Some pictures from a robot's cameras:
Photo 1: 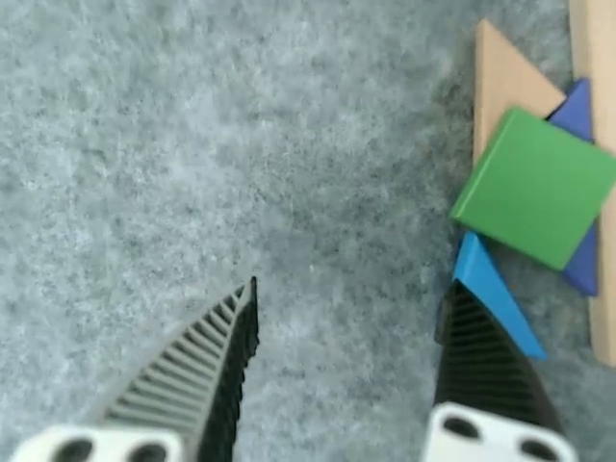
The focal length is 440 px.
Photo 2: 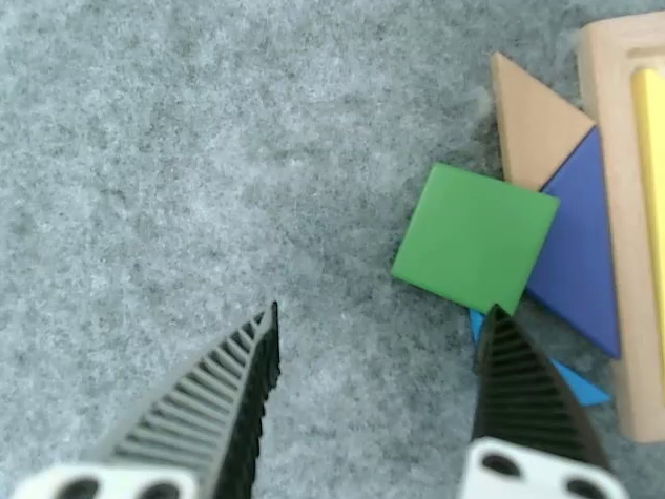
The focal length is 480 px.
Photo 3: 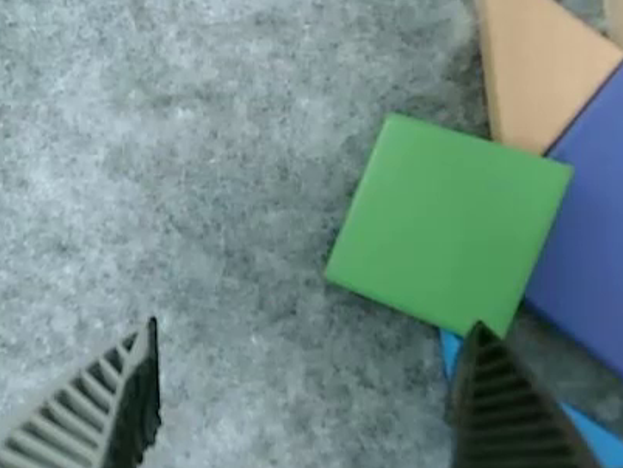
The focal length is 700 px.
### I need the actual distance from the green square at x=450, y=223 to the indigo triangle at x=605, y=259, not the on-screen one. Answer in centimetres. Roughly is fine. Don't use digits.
Three centimetres

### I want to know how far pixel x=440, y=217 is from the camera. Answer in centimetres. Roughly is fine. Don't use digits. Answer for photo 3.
Thirteen centimetres

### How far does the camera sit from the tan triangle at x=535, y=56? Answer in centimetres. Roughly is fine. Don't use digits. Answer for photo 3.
Fourteen centimetres

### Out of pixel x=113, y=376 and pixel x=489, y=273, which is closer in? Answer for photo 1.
Pixel x=489, y=273

